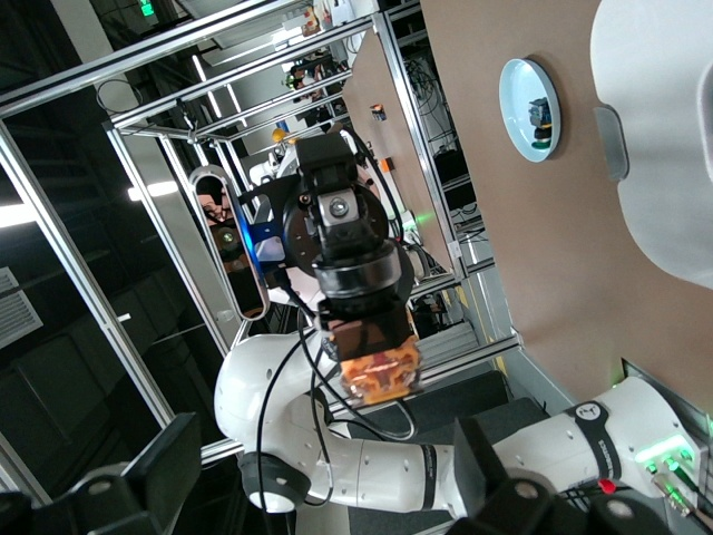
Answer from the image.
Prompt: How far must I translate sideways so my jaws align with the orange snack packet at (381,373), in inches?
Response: Approximately 0.8 inches right.

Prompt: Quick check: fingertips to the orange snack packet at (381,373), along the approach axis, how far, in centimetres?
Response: Roughly 0.8 centimetres ahead of the tips.

